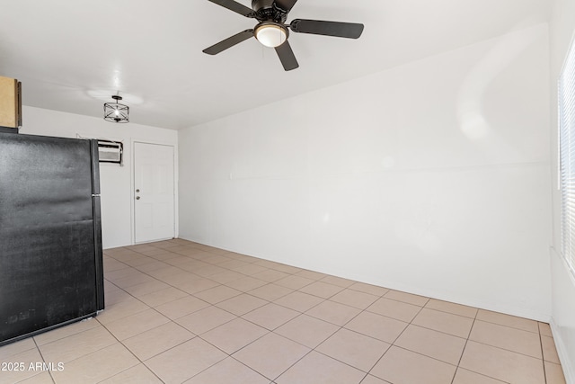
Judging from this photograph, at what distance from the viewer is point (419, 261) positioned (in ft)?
10.2

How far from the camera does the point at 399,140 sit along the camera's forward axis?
127 inches

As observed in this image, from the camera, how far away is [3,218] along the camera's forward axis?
2.23m

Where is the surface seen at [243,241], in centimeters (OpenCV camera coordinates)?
(-78, 89, 507)

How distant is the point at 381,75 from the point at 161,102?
331 cm

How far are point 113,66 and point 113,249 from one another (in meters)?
3.69

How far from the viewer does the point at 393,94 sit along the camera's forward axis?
10.7ft

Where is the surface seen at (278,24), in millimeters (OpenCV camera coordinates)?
(-57, -1118, 1891)

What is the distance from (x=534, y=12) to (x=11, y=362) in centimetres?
471

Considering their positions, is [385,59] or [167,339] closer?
[167,339]

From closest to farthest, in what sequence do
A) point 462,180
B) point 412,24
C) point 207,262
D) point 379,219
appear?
point 412,24, point 462,180, point 379,219, point 207,262

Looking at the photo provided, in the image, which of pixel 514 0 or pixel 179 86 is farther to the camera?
pixel 179 86

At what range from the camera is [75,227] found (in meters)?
2.59

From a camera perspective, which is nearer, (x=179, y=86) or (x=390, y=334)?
(x=390, y=334)

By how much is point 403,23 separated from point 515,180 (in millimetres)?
1711

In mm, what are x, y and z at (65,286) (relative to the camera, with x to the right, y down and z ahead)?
(-1979, 839, 2516)

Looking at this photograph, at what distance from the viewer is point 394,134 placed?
326 centimetres

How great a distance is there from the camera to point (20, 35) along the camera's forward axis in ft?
8.15

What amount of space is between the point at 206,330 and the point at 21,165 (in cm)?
204

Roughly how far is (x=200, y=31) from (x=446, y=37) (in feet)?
7.29

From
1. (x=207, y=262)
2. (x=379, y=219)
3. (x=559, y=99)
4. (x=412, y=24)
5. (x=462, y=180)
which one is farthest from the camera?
(x=207, y=262)

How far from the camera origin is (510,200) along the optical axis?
2594mm

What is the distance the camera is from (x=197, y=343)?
223 centimetres
